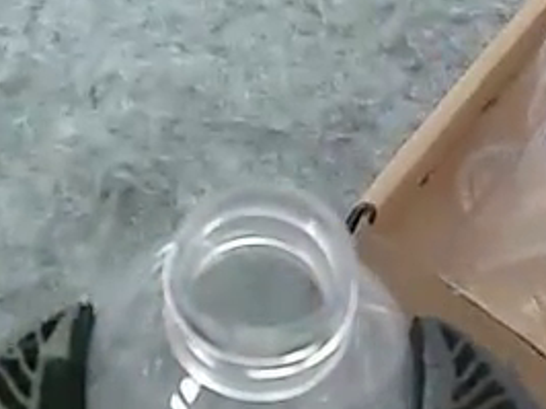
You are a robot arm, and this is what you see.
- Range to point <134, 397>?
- roughly 12.4 cm
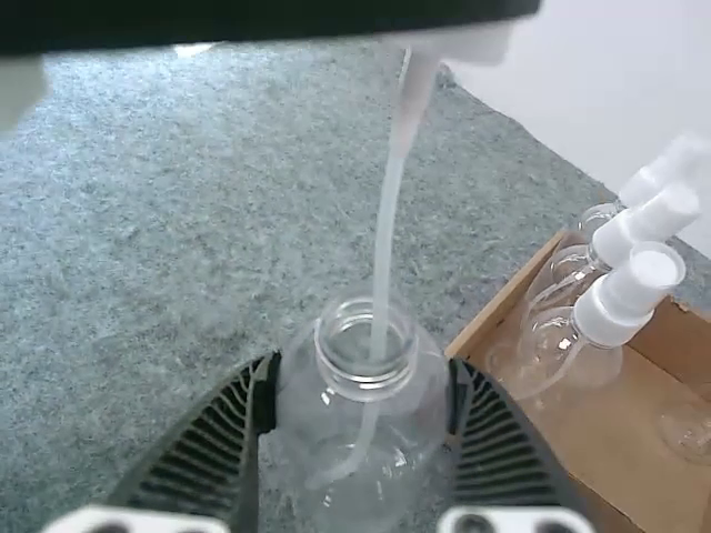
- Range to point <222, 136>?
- roughly 40.9 cm
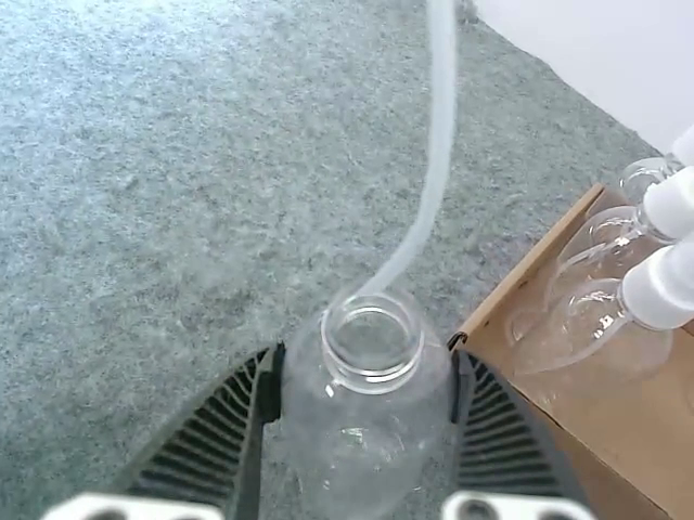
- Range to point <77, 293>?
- roughly 24.5 cm
